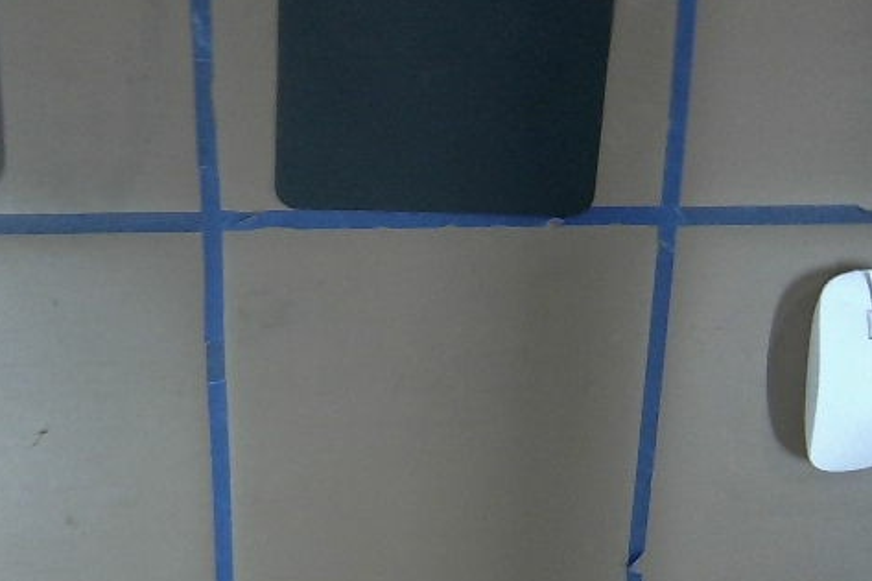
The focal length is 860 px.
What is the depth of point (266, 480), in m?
0.47
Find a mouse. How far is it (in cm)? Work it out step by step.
Location: (869, 321)
Endpoints: (864, 270), (864, 467)
Apparent size = 467 - 270 = 197 px
Physical size: about 11.1 cm
Distance from the camera = focal length * physical size / apparent size = 860 * 11.1 / 197 = 48.5 cm
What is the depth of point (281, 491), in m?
0.48
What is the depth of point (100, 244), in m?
0.44
